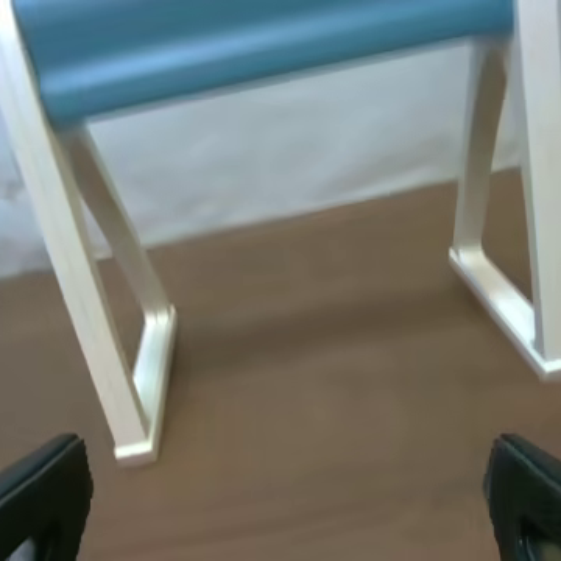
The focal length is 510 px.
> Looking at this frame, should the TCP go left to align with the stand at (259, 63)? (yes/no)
yes
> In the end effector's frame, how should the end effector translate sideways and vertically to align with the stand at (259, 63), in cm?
2.0 to the left and 5.1 up
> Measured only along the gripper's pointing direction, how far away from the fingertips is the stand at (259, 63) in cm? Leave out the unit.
23.3
